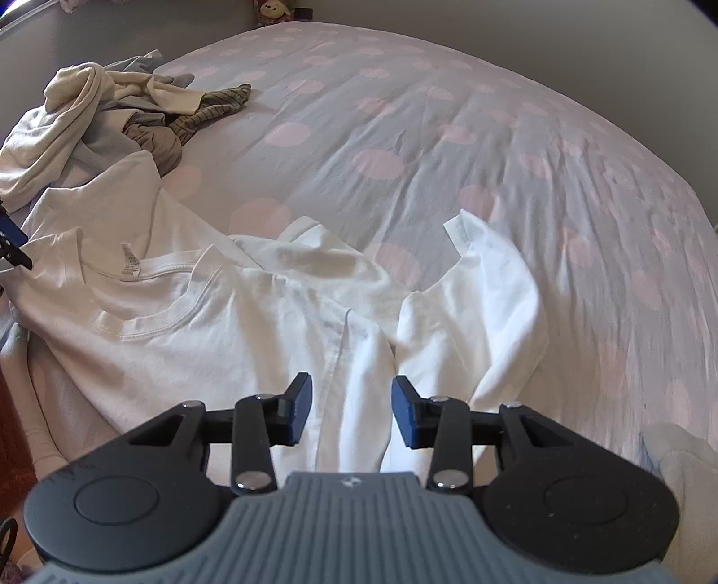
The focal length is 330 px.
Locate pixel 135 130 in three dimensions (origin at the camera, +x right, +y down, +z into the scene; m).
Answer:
(-0.306, -0.236, 0.341)

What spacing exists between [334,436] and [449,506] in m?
0.206

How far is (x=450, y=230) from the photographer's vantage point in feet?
1.179

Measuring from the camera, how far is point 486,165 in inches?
17.50

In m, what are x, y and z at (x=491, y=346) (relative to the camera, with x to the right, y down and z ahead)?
(0.121, 0.040, 0.289)

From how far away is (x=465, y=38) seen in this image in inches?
46.08

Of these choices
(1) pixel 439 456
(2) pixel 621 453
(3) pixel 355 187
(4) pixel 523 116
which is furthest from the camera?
(4) pixel 523 116

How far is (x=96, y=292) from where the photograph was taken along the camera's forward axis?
25.7 cm

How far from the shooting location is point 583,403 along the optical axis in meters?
0.271

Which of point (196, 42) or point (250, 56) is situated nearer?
point (250, 56)

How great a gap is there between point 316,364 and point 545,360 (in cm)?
21.6

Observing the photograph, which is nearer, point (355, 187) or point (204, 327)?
point (204, 327)

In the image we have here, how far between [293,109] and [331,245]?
12.05 inches

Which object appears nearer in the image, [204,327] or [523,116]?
[204,327]

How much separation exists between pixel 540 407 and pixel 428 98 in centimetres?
56.4

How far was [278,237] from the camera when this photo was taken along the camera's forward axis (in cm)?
33.2

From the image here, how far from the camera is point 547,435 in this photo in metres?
0.069

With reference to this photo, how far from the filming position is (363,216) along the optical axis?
357mm

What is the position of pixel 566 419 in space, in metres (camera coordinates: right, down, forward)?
(0.196, 0.110, 0.260)

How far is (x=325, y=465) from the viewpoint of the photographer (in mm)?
228

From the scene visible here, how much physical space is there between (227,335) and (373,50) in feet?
2.681

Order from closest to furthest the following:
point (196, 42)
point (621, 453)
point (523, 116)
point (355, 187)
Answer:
point (621, 453) → point (355, 187) → point (523, 116) → point (196, 42)

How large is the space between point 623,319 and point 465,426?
39.8 centimetres
